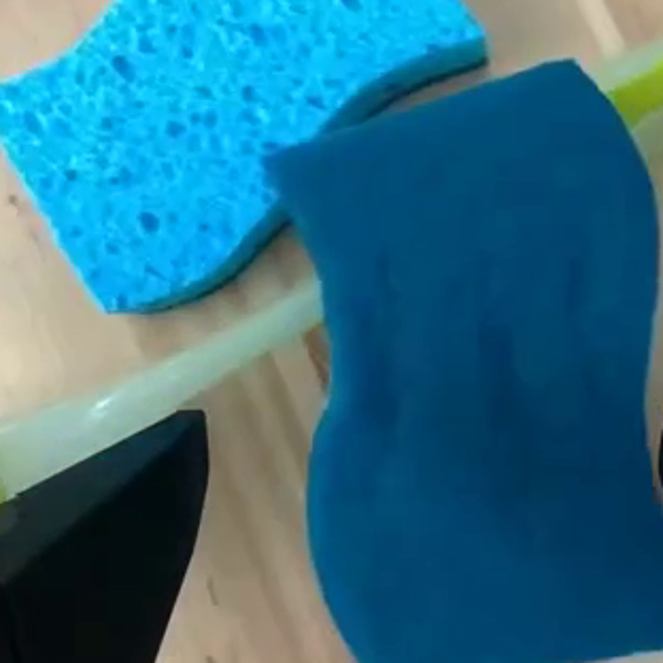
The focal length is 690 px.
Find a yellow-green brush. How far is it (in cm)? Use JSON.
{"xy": [192, 377], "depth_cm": 15.6}
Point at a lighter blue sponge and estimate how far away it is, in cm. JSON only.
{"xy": [234, 92], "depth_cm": 14.9}
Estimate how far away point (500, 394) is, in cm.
11.9
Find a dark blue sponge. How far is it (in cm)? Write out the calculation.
Position in the image: (498, 370)
Opposite edges: (324, 414), (650, 365)
Size in pixels = √((650 - 324)² + (414 - 365)²) = 330 px
Actual size ≈ 5.7 cm
Depth = focal length · actual size / size in pixels = 690 · 5.7 / 330 = 11.9 cm
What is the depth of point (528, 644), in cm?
11.6
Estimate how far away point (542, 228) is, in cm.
11.9
